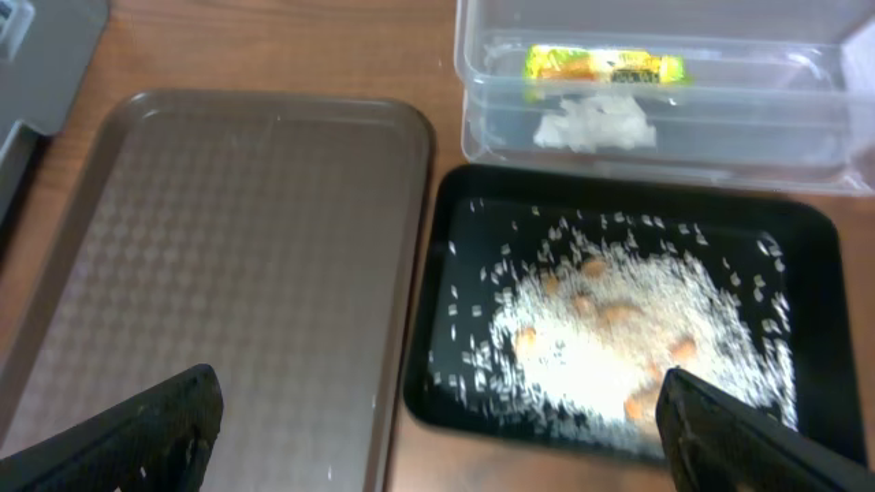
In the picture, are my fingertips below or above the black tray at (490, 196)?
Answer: Below.
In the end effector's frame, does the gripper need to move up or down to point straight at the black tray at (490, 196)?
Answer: Down.
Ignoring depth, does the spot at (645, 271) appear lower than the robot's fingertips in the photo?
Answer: No.
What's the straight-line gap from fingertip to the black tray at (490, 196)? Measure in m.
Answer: 0.270 m.
